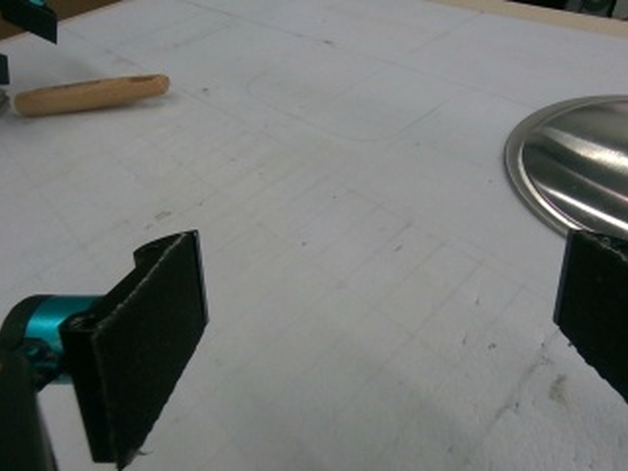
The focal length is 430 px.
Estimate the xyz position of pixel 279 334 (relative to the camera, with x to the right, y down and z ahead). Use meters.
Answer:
(-0.014, 0.040, 0.174)

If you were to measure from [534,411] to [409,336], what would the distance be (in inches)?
1.93

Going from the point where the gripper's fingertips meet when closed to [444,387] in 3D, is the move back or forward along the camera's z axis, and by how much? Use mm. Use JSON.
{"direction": "forward", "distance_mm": 37}

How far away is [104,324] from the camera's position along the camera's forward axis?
6.3 cm

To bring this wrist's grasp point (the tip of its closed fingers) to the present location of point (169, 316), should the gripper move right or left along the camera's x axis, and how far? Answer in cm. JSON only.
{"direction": "left", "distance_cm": 4.2}

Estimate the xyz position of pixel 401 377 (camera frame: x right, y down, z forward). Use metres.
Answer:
(0.032, 0.052, 0.154)

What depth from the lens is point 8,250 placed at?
0.769ft

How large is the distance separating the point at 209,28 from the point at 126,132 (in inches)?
7.82

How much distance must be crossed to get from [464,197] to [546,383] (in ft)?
0.331

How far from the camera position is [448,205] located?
0.212 m

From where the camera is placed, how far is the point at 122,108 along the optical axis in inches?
13.23

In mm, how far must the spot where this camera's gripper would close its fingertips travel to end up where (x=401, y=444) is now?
69

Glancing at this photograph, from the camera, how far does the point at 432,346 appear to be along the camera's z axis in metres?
0.160

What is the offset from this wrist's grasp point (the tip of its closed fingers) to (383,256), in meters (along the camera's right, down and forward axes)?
(0.018, 0.003, 0.083)

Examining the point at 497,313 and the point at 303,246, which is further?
the point at 303,246

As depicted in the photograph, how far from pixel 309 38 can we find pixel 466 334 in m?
0.326

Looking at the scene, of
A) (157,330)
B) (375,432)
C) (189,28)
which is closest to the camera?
(157,330)

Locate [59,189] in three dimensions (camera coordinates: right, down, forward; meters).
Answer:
(-0.156, -0.028, 0.269)

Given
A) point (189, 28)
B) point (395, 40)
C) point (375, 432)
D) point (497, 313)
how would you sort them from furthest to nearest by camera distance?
point (189, 28)
point (395, 40)
point (497, 313)
point (375, 432)

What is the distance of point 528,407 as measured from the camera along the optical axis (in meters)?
0.139

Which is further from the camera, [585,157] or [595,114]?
[595,114]

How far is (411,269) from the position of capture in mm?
187

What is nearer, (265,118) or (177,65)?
(265,118)

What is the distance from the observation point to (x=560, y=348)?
0.152 meters

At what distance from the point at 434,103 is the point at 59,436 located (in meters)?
0.268

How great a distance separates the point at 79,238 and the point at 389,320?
171 mm

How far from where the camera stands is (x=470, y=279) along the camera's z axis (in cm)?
17.9
